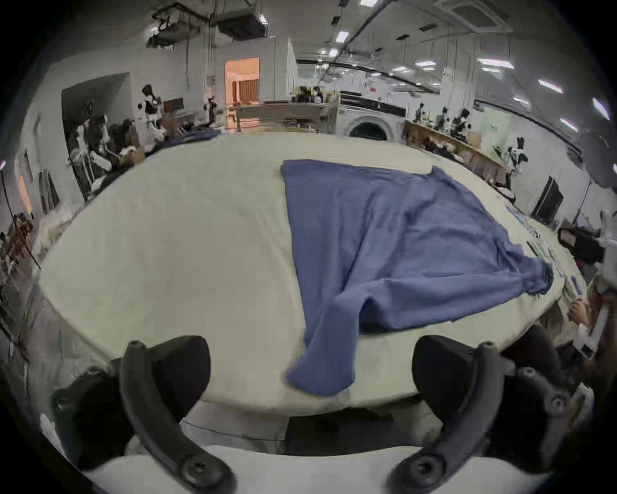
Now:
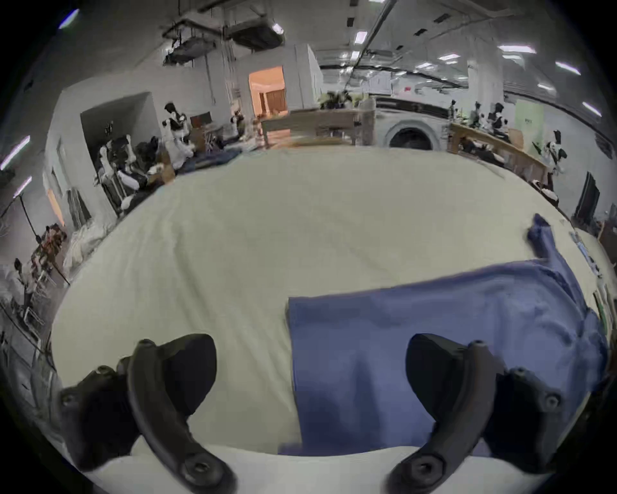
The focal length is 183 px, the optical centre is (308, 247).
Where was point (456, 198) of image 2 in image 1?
[386, 165]
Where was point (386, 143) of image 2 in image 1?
[346, 135]
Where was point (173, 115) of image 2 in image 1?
[149, 98]
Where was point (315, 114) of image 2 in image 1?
[286, 106]
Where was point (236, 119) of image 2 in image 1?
[209, 106]
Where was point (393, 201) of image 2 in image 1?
[336, 162]
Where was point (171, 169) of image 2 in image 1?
[142, 151]
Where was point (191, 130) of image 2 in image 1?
[163, 115]
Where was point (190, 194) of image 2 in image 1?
[184, 157]
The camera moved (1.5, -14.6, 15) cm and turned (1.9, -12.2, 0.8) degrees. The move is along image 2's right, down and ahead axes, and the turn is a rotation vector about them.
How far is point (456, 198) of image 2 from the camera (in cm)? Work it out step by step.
Match in image 1: (386, 165)
Lens distortion: too large to triangulate
Depth by eye ~ 33.2 cm
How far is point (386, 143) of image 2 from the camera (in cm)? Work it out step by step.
Match in image 1: (346, 135)
Lens distortion: too large to triangulate
Depth by eye ~ 109.5 cm
